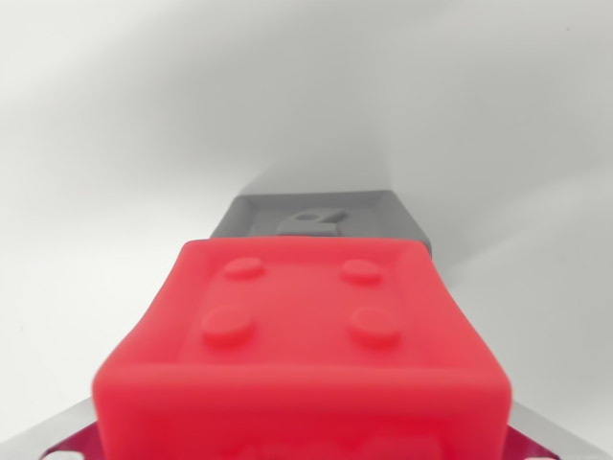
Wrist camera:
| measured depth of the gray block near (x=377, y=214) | 6 inches |
